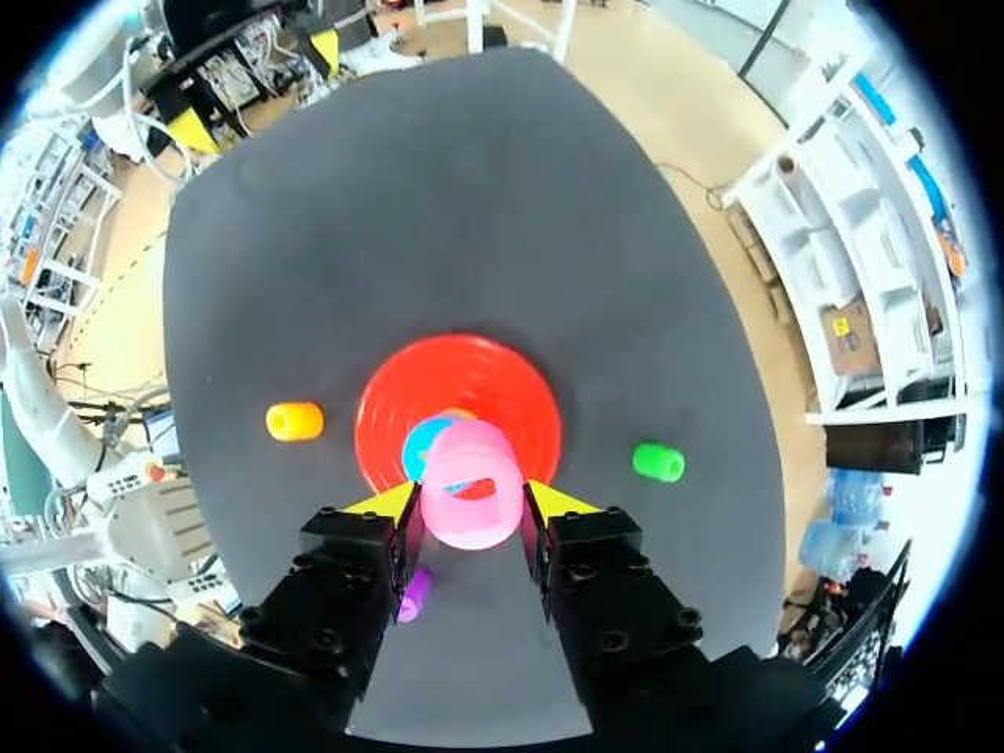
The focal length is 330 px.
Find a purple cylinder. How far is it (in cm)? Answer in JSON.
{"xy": [416, 592], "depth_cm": 22.6}
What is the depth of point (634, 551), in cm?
7.4
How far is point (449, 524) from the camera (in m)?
0.095
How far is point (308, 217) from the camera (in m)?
0.308
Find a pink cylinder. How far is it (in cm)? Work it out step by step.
Pixel: (490, 524)
Endpoints: (422, 485), (521, 485)
Apparent size = 521 − 422 = 99 px
True size ≈ 3.1 cm
Distance = focal length × true size ÷ apparent size = 330 × 3.1 ÷ 99 = 10.3 cm
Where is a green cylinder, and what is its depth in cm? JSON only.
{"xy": [653, 461], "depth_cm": 24.4}
